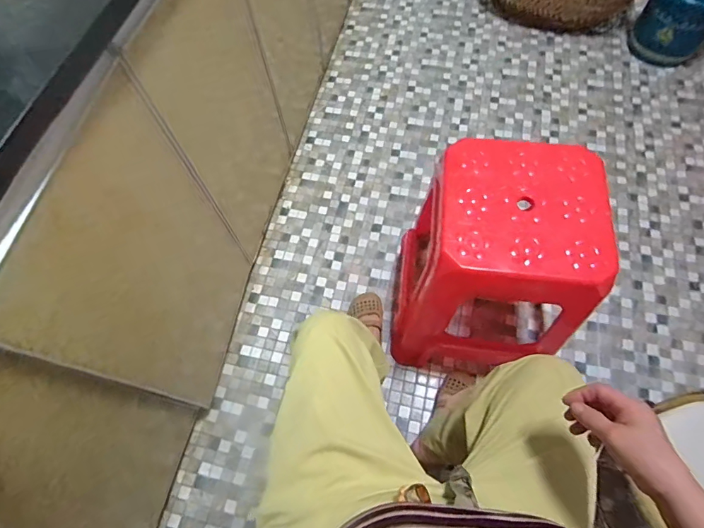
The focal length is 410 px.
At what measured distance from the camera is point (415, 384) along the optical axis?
1055 millimetres

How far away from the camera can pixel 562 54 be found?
1.49 metres

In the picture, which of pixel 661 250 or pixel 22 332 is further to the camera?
pixel 661 250

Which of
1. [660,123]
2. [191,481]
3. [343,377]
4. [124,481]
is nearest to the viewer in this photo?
[343,377]

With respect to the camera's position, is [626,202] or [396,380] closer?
[396,380]

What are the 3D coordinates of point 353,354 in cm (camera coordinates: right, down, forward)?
(0.2, 14.2, 64.5)

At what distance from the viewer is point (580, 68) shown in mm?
1467

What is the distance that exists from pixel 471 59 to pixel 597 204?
1037 millimetres

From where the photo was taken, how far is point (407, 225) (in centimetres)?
125.4

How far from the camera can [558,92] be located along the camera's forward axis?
4.734 feet

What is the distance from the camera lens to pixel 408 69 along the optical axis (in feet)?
5.01

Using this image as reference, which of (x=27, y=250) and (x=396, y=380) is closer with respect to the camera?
(x=27, y=250)

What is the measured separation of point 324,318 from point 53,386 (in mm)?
383

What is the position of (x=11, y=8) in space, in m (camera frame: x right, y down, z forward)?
(-0.403, -0.304, 0.489)

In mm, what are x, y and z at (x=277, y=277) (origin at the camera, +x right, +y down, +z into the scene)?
(-218, 38, 1208)

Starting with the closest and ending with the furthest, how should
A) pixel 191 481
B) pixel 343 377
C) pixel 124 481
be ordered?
pixel 343 377 < pixel 124 481 < pixel 191 481

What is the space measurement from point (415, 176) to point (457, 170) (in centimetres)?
55.7

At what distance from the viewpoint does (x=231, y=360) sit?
3.614 feet

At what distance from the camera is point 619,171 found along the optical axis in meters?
1.28

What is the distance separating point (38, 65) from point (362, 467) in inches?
24.38

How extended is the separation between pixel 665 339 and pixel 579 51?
1.06 m

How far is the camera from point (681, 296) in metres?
1.09

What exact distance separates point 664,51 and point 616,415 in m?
1.51
